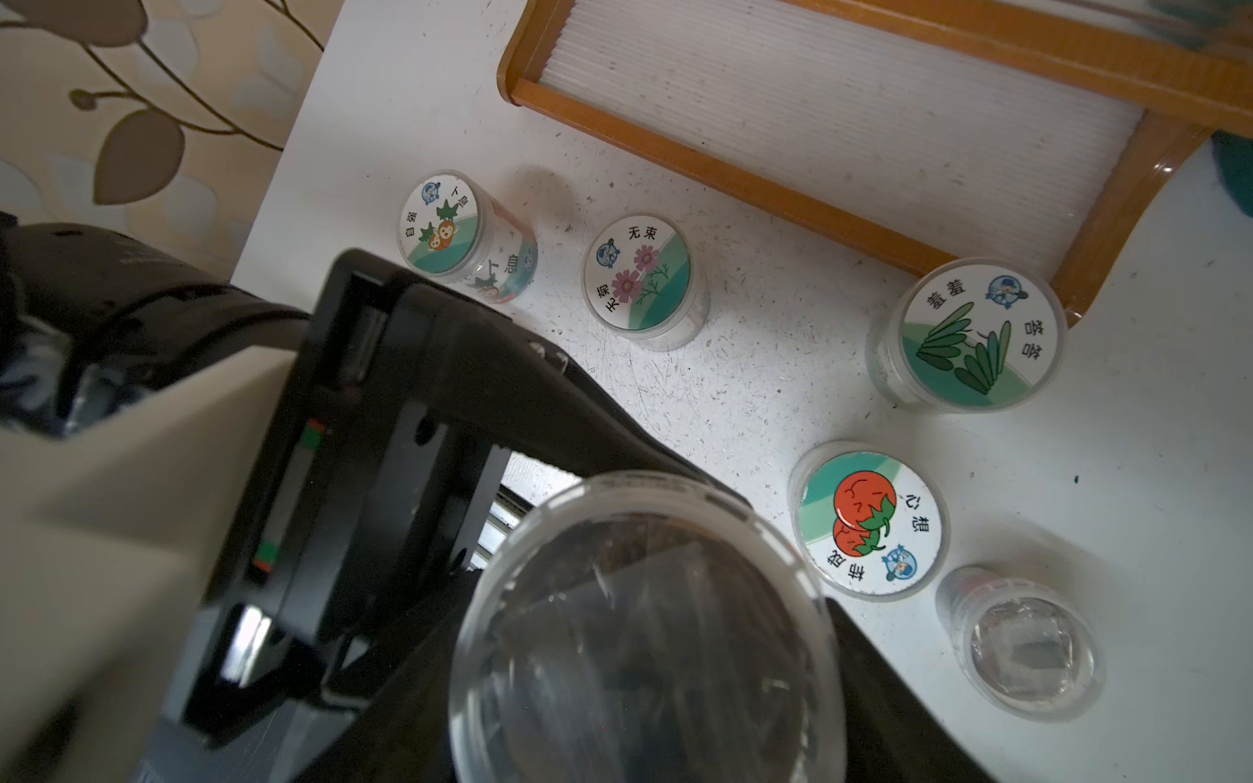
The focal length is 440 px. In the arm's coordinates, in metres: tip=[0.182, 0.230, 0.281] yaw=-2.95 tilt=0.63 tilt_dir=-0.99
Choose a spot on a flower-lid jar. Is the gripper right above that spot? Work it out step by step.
Flower-lid jar: at (640, 277)
Where the gripper would land: (726, 490)
Error right in the image ≈ -0.051 m
Error up in the image ≈ 0.141 m
Image right, in the arm's axes = (cos(yaw), sin(yaw)) = (cos(-2.95), sin(-2.95)) = (-0.982, -0.190)
Image up, in the arm's axes = (-sin(yaw), cos(yaw)) = (0.190, -0.982)
Move = error right × image right + error up × image up = -0.051 × (-0.982, -0.190) + 0.141 × (0.190, -0.982) = (0.077, -0.129) m
New position = tip + move = (0.182, 0.230) + (0.077, -0.129) = (0.259, 0.101) m
Distance to move = √(0.077² + (-0.129)²) = 0.150 m
Lined up (within 0.02 m)? 0.150 ≥ 0.02, so no
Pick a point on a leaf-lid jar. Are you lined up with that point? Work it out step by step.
Leaf-lid jar: at (977, 336)
Where the gripper would land: (726, 490)
Error right in the image ≈ 0.146 m
Error up in the image ≈ 0.094 m
Image right, in the arm's axes = (cos(yaw), sin(yaw)) = (cos(-2.95), sin(-2.95)) = (-0.982, -0.190)
Image up, in the arm's axes = (-sin(yaw), cos(yaw)) = (0.190, -0.982)
Move = error right × image right + error up × image up = 0.146 × (-0.982, -0.190) + 0.094 × (0.190, -0.982) = (-0.126, -0.120) m
New position = tip + move = (0.182, 0.230) + (-0.126, -0.120) = (0.056, 0.110) m
Distance to move = √((-0.126)² + (-0.120)²) = 0.174 m
Lined up (within 0.02 m)? 0.174 ≥ 0.02, so no
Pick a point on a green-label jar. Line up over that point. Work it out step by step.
Green-label jar: at (448, 226)
Where the gripper would land: (726, 490)
Error right in the image ≈ -0.213 m
Error up in the image ≈ 0.195 m
Image right, in the arm's axes = (cos(yaw), sin(yaw)) = (cos(-2.95), sin(-2.95)) = (-0.982, -0.190)
Image up, in the arm's axes = (-sin(yaw), cos(yaw)) = (0.190, -0.982)
Move = error right × image right + error up × image up = -0.213 × (-0.982, -0.190) + 0.195 × (0.190, -0.982) = (0.246, -0.151) m
New position = tip + move = (0.182, 0.230) + (0.246, -0.151) = (0.428, 0.079) m
Distance to move = √(0.246² + (-0.151)²) = 0.289 m
Lined up before moving (within 0.02 m)? 0.289 ≥ 0.02, so no
